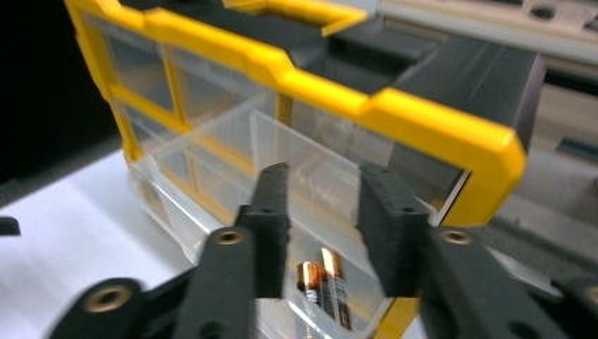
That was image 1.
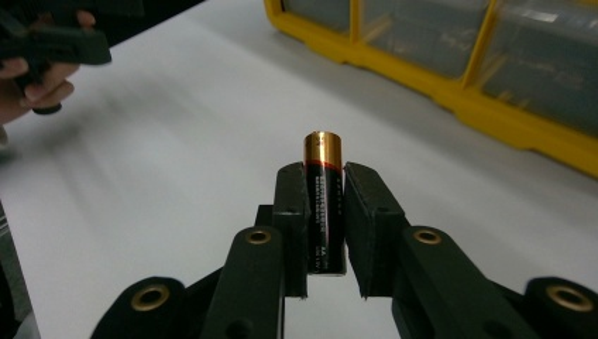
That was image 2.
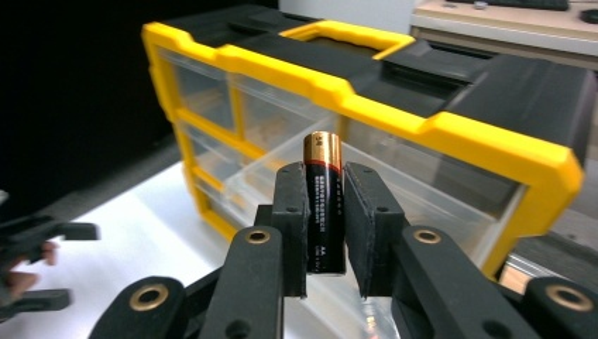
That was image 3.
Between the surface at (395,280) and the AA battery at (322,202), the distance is 1.6 in.
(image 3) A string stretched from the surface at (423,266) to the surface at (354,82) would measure 6.8 in.
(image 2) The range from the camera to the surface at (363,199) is 3.2 in.
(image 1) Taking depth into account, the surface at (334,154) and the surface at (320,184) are 1.0 in apart.
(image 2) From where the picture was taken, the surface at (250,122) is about 11.9 in away.
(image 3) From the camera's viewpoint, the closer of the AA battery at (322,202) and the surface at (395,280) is the surface at (395,280).
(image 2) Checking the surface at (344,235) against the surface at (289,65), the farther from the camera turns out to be the surface at (289,65).
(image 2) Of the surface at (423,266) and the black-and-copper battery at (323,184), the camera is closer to the surface at (423,266).
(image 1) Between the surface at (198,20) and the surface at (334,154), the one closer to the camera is the surface at (334,154).
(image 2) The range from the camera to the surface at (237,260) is 2.4 in.
